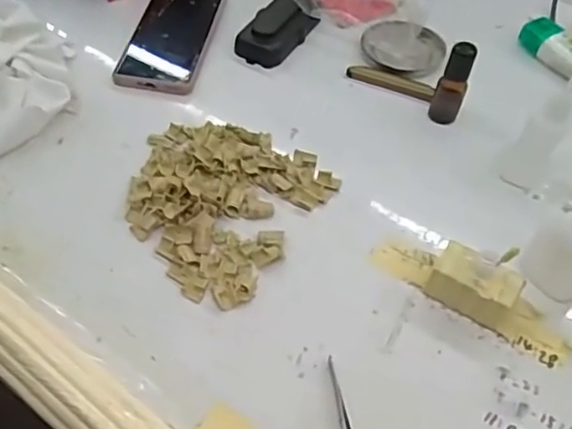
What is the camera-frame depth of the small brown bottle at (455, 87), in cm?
51.9
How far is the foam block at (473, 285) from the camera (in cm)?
41.3
